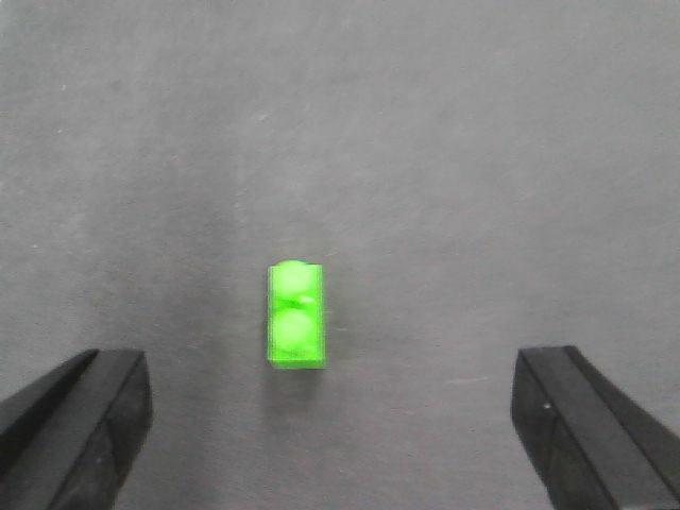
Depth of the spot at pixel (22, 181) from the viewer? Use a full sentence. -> The spot at pixel (22, 181) lies at roughly 16.7 inches from the camera.
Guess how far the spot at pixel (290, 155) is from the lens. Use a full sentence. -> The z-distance from the camera to the spot at pixel (290, 155) is 16.7 inches.
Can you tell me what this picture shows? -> A bright green studded toy block sits on a dark grey surface, with two dark gripper fingers at the bottom corners.
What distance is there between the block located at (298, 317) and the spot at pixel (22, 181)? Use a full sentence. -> Taking depth into account, the block located at (298, 317) and the spot at pixel (22, 181) are 10.5 inches apart.
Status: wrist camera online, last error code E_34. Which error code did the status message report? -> The status message reported error code E_34.
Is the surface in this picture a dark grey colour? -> Yes, the surface is dark grey.
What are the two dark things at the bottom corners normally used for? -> They look like gripper fingers, which are normally used for grasping and holding objects.
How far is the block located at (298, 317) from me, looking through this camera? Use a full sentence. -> The estimated depth of the block located at (298, 317) from the camera is 12.6 inches.
